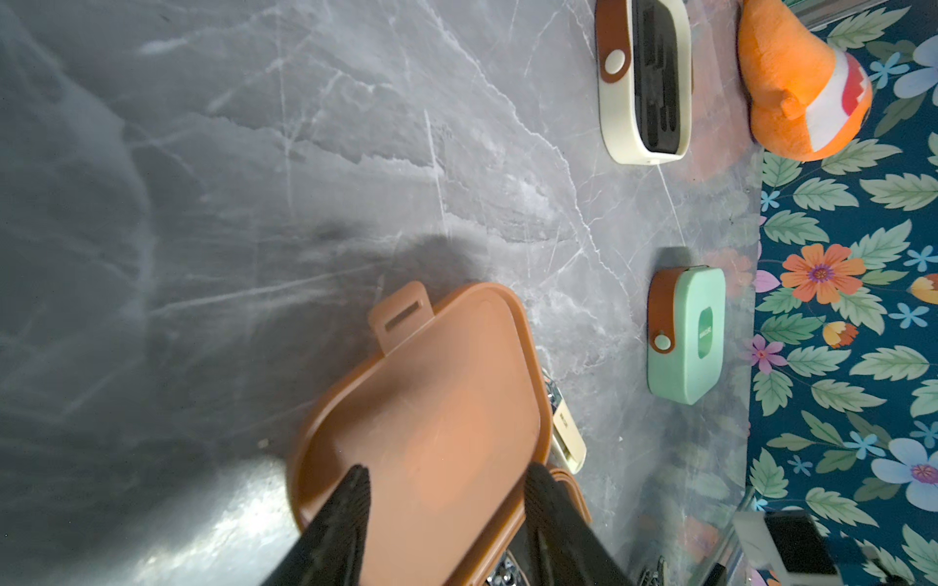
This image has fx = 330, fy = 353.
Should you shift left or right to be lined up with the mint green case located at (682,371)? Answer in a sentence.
That's right.

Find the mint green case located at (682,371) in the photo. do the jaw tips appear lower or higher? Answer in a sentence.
The jaw tips are lower in the photo.

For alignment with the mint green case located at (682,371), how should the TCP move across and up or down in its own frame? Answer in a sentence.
It's 7 in right and 3 in down in the gripper's frame.

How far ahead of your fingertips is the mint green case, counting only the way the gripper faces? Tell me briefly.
About 6 in, forward only.

